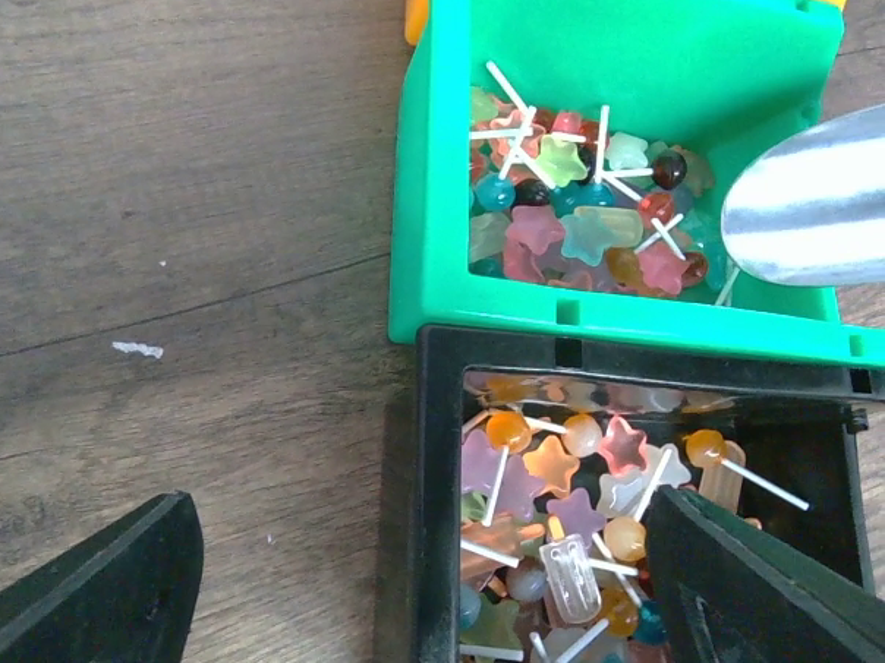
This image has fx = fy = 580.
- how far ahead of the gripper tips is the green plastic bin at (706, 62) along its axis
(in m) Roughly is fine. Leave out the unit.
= 0.15
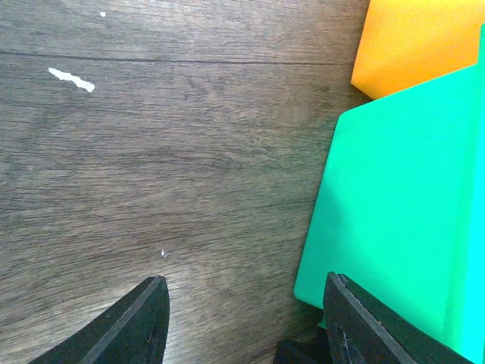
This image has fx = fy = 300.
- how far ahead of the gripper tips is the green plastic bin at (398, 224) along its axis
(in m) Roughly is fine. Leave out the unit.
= 0.01
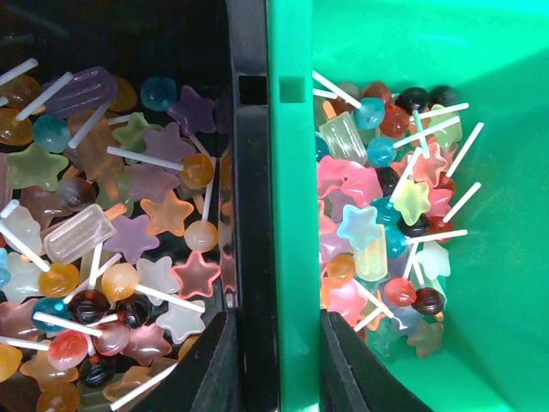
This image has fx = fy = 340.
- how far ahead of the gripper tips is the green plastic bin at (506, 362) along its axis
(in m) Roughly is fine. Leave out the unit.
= 0.04
